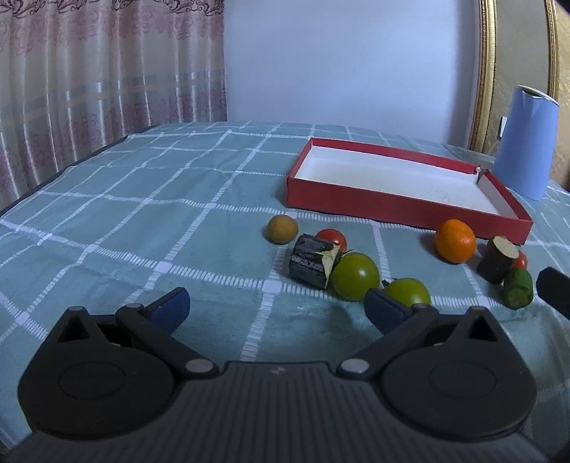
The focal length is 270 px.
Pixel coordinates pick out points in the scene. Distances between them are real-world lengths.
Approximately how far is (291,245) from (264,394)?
184 millimetres

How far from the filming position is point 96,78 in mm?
675

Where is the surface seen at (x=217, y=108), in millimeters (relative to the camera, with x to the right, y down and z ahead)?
(-326, -635, 1319)

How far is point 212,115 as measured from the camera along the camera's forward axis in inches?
52.76

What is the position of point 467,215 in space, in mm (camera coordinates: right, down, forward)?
(198, -11, 227)

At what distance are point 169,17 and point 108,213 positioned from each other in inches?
42.50

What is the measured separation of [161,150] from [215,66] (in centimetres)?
101.0

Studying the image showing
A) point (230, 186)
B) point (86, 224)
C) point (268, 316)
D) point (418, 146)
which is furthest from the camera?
point (418, 146)

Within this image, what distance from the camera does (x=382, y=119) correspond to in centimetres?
104.6

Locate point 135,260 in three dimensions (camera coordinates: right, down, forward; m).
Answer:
(-0.122, 0.030, 0.205)

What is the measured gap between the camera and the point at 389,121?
1.036 m

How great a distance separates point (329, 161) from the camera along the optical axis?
0.414m

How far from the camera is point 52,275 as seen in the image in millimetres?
173

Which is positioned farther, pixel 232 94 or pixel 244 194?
pixel 232 94

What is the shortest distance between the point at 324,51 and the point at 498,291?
3.826 feet

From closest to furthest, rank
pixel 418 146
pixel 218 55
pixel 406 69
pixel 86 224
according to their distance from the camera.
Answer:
pixel 86 224
pixel 418 146
pixel 406 69
pixel 218 55

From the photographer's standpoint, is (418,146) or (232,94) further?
(232,94)

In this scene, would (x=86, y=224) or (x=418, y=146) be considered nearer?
(x=86, y=224)

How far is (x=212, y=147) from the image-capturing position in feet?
1.567

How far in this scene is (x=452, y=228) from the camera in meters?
0.206

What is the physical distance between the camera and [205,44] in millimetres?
1093

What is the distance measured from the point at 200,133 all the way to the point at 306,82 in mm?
749

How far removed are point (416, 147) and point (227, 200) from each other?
48.7cm
